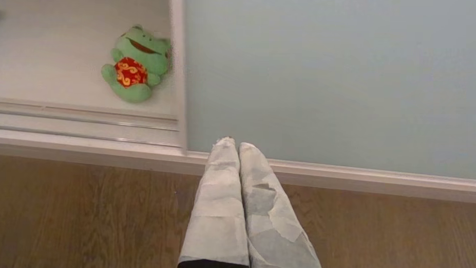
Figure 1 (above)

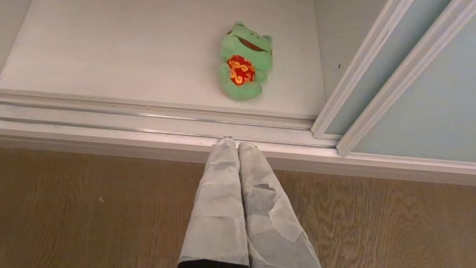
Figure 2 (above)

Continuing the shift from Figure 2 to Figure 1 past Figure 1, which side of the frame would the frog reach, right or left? left
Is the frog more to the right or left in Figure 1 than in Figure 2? left
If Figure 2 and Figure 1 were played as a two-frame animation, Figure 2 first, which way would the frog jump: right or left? left
